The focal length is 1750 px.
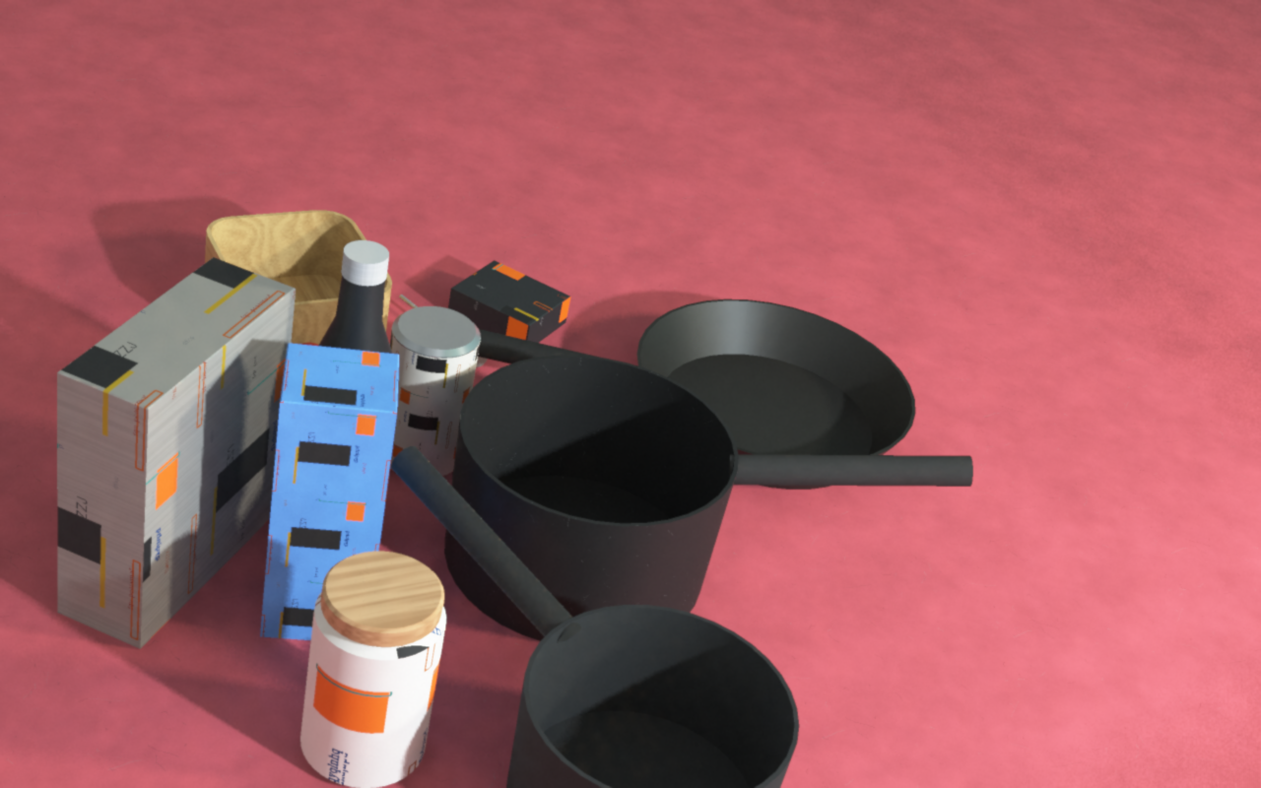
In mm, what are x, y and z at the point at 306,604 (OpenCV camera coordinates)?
(-215, 140, 1165)

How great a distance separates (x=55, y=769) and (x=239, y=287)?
1.076 ft

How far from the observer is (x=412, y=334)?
1.289 metres

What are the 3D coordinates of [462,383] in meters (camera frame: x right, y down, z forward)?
(-0.125, -0.008, 1.305)

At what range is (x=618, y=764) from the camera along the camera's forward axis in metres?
1.137

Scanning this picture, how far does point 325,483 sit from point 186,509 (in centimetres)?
10.3

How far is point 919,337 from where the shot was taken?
65.46 inches

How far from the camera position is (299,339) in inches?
55.70

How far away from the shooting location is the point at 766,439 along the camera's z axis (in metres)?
1.470

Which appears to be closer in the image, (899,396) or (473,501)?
(473,501)

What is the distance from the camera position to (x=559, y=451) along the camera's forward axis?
1.364m

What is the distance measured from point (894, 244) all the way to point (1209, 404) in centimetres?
35.3

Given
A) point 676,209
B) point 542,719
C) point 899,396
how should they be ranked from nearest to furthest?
point 542,719, point 899,396, point 676,209

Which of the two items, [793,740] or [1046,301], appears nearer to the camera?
[793,740]

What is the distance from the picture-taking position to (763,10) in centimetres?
227.4

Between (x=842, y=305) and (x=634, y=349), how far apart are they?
243 mm

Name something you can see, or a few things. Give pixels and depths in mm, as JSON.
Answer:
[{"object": "pot", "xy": [620, 473], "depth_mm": 1371}, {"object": "can", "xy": [432, 380], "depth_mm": 1290}]

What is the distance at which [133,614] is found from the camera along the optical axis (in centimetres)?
113.4
